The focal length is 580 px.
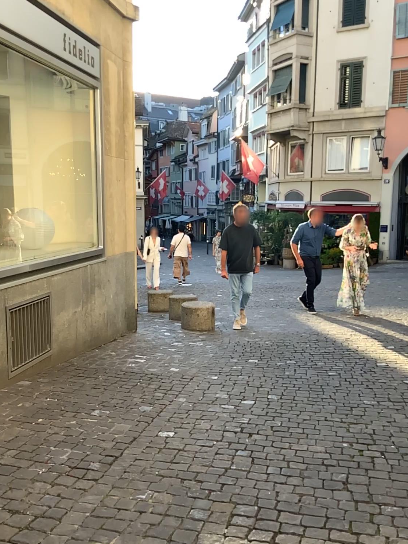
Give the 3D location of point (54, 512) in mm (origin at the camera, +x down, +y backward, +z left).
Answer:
(1108, -2652, 689)

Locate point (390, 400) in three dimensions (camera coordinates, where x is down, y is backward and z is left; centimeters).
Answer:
(103, -460, -149)

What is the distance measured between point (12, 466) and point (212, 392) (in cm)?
196

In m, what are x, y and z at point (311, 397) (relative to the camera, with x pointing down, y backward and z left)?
(1.02, -4.65, -0.86)

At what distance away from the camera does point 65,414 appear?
403cm

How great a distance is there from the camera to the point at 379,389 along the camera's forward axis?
16.1ft

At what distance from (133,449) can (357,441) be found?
56.3 inches

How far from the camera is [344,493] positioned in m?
2.93

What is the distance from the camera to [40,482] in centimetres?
296

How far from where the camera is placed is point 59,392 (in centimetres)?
453

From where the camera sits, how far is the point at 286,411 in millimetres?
4295

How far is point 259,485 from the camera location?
9.89 ft

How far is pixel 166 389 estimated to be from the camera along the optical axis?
477 cm

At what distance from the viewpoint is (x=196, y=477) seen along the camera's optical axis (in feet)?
10.1
